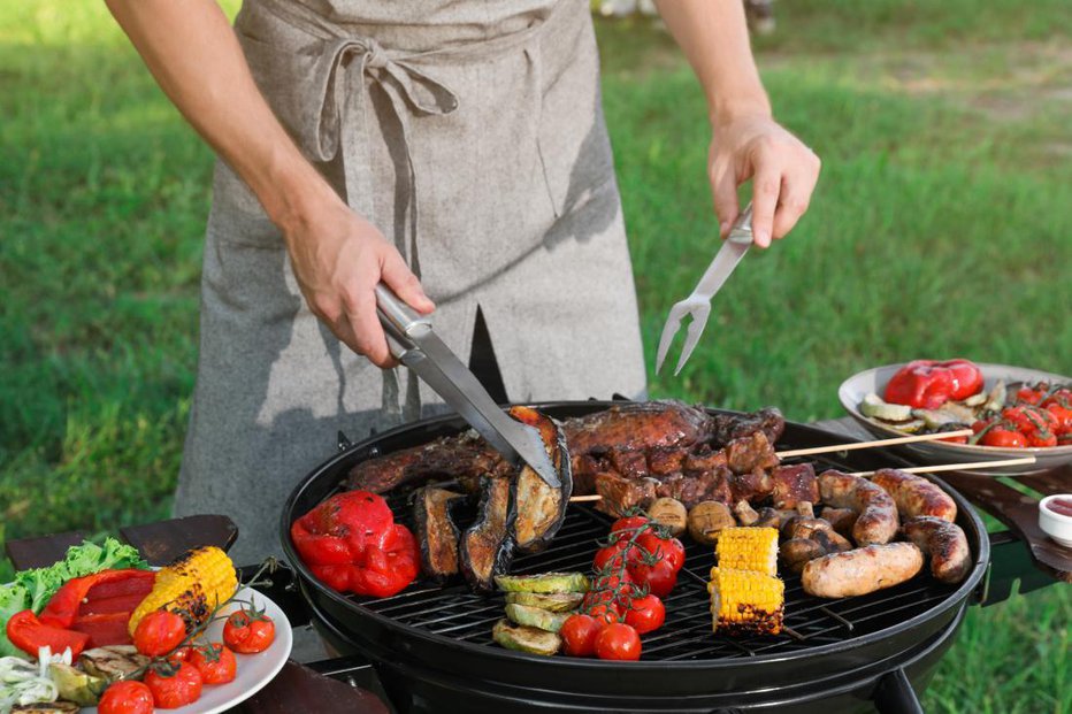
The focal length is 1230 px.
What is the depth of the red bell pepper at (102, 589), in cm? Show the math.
Endpoints: (43, 608), (154, 581)
True size ≈ 21.1 cm
Size in the image = √((154 − 43)² + (608 − 581)²) = 114 px
Distance from the camera = focal length × true size / size in the image = 1230 × 21.1 / 114 = 227.7 cm
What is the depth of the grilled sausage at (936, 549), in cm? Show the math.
Endpoints: (914, 517), (960, 581)
True size ≈ 16.0 cm
Size in the image = √((960 − 914)² + (581 − 517)²) = 79 px
Distance from the camera = focal length × true size / size in the image = 1230 × 16.0 / 79 = 249.1 cm
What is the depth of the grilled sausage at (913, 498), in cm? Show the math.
Endpoints: (871, 480), (957, 508)
True size ≈ 20.2 cm
Size in the image = √((957 − 871)² + (508 − 480)²) = 90 px
Distance from the camera = focal length × true size / size in the image = 1230 × 20.2 / 90 = 276.1 cm
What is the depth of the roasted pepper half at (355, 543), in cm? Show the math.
Endpoints: (321, 502), (395, 594)
True size ≈ 23.9 cm
Size in the image = √((395 − 321)² + (594 − 502)²) = 118 px
Distance from the camera = focal length × true size / size in the image = 1230 × 23.9 / 118 = 249.1 cm
